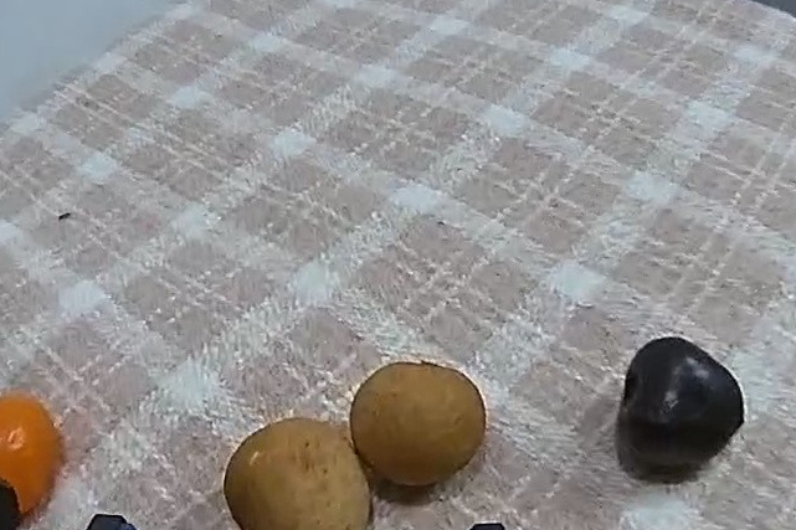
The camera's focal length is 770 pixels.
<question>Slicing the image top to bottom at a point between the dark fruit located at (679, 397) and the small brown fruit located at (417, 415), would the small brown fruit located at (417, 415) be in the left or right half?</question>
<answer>left</answer>
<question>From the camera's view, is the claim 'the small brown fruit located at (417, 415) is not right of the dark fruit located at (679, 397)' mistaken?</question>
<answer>no</answer>
